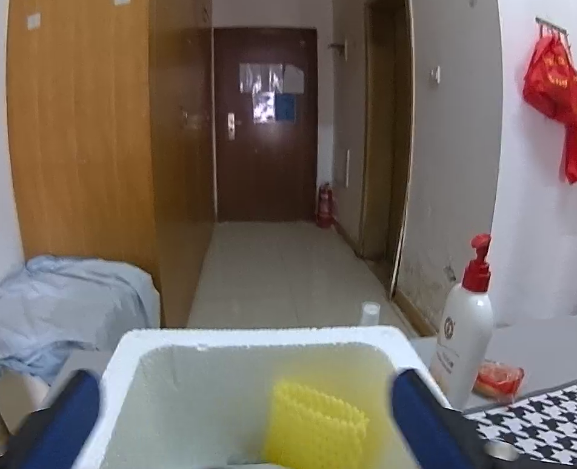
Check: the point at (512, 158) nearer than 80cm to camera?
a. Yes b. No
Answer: b.
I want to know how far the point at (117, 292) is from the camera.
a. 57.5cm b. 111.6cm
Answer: b.
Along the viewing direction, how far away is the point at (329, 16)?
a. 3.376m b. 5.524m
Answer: a.
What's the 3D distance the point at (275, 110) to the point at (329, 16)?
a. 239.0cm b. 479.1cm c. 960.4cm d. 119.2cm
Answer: d.
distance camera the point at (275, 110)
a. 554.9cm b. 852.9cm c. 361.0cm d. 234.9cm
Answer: c.
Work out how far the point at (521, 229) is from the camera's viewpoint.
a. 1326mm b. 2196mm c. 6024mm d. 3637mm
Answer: a.
